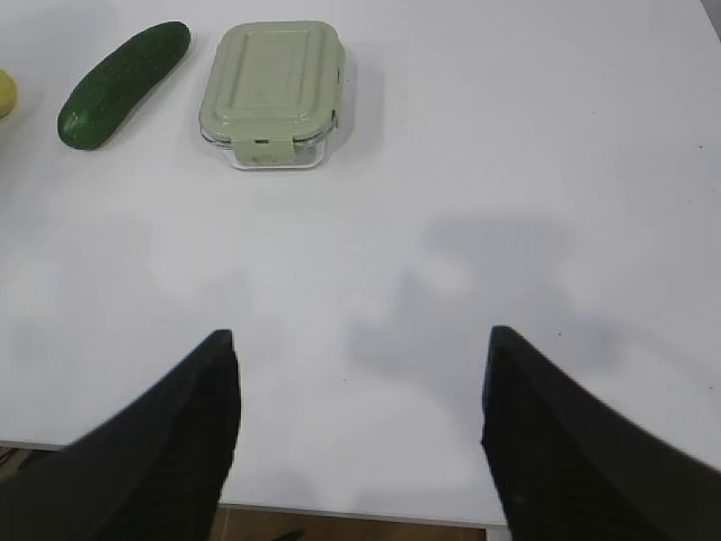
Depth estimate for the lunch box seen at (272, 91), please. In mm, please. That's 425mm.
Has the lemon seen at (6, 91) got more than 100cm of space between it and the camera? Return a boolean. false
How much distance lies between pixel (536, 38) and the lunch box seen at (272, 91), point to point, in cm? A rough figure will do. Straight line: 28cm.
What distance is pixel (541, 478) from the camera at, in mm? 90mm or so.
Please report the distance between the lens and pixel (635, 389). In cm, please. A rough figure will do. It's roughly 34cm from the lens.
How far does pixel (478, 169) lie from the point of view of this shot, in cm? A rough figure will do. Pixel (478, 169) sits about 45cm away.
